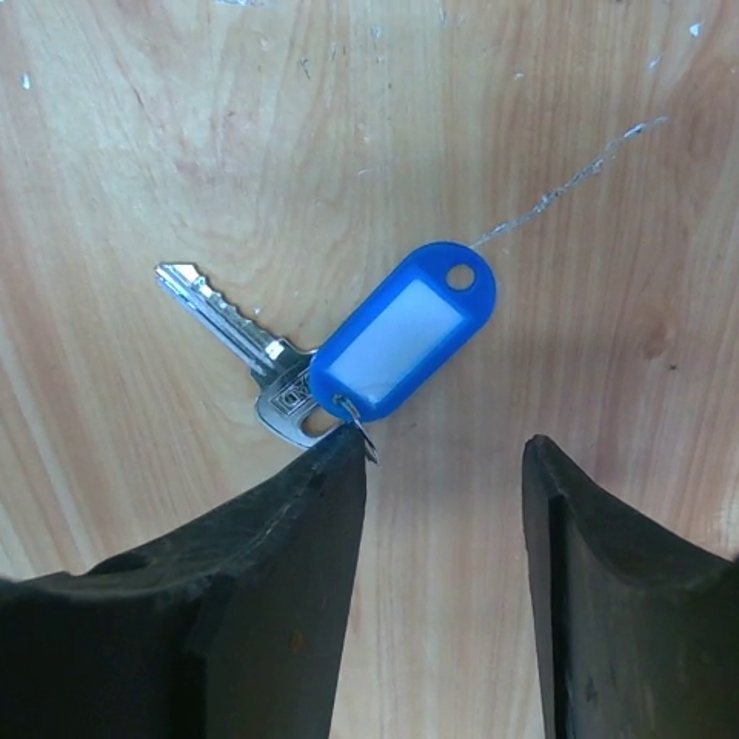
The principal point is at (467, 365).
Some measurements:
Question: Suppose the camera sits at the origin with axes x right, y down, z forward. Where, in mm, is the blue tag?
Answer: (-8, -12, 139)

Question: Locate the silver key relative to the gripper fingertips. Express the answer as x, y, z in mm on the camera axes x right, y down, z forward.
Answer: (-36, -19, -3)

